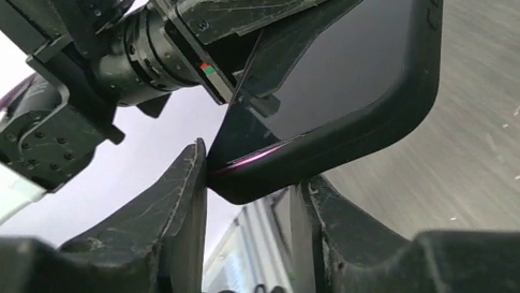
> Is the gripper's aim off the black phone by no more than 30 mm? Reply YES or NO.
NO
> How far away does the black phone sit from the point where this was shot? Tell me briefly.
The black phone appears at a camera distance of 121 mm.
